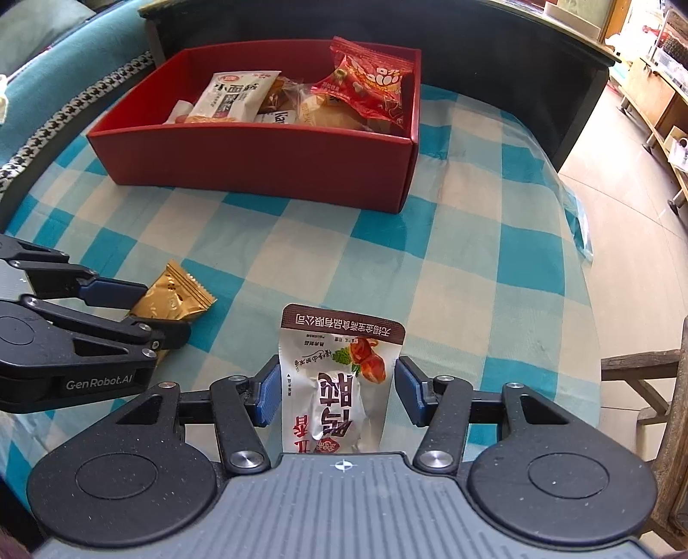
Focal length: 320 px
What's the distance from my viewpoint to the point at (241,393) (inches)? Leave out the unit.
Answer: 3.8
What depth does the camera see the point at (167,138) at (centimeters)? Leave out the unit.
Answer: 19.2
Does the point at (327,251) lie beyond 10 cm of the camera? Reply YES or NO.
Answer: YES
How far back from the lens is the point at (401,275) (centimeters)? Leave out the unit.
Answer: 20.9
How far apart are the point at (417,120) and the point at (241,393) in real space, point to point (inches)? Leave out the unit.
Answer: 7.3
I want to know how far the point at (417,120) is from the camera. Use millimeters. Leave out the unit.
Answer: 182
